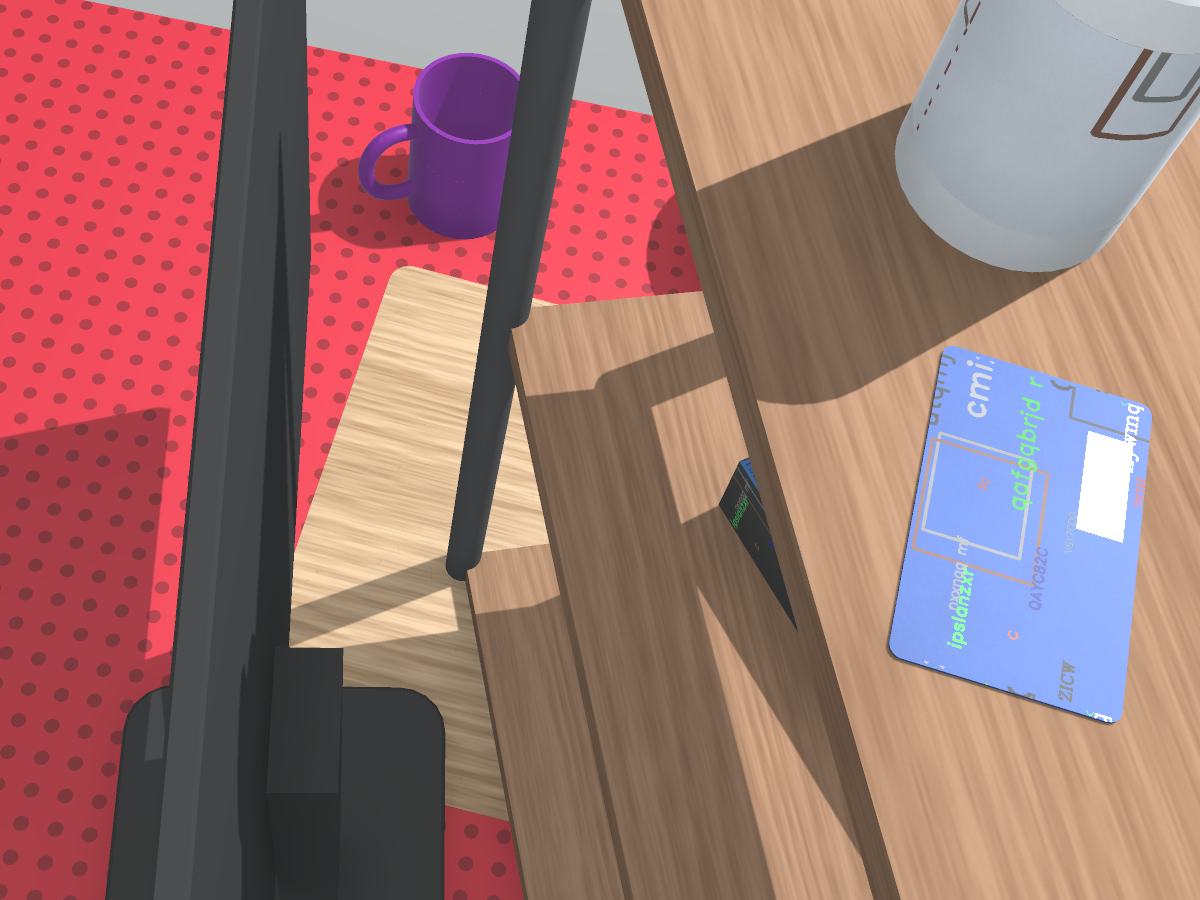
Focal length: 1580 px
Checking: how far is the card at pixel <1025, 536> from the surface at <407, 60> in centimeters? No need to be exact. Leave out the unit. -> 112
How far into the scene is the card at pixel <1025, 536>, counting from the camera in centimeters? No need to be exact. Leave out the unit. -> 37
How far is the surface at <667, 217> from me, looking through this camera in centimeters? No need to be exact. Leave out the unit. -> 106
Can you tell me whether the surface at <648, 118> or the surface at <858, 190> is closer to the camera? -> surface at <858, 190>
